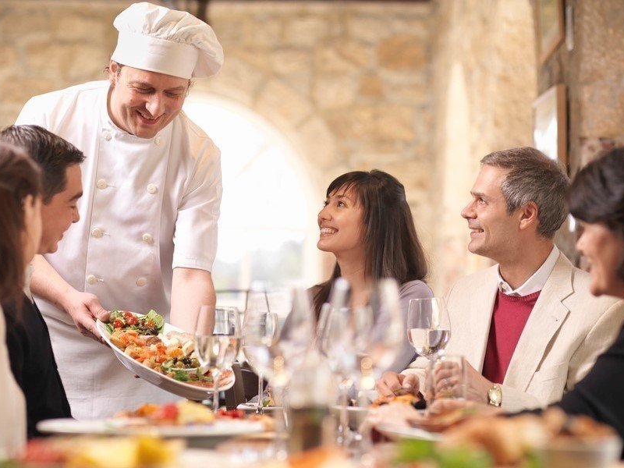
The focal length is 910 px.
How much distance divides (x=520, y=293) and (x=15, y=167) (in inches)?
65.8

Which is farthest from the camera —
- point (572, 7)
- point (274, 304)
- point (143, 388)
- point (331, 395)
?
point (572, 7)

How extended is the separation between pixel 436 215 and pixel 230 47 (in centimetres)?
207

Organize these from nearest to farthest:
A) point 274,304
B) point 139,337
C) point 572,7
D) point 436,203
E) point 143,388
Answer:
point 274,304, point 139,337, point 143,388, point 572,7, point 436,203

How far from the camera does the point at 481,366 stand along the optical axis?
271cm

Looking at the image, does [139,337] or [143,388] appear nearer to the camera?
[139,337]

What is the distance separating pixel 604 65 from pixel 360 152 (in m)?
3.71

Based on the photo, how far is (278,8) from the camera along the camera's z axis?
7257mm

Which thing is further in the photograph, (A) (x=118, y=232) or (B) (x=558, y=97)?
(B) (x=558, y=97)

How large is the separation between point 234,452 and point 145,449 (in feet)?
0.93

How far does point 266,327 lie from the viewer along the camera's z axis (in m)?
1.73

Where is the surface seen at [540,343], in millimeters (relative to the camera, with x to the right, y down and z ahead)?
(625, 299, 2515)

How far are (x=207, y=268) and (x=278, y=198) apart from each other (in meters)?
4.98

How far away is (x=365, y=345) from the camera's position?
160cm

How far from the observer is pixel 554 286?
2625 mm

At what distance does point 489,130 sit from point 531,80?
0.37 metres

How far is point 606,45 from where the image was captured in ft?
11.9

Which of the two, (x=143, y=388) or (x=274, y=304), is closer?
(x=274, y=304)

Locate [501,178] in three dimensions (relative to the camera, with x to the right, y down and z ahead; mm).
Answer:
(583, -172, 2839)

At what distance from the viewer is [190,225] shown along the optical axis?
9.79 feet

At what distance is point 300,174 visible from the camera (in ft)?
24.0

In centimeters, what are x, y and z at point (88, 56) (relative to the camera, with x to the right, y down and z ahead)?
(-175, -139, 710)

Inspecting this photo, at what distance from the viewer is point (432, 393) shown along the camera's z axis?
1.80 metres
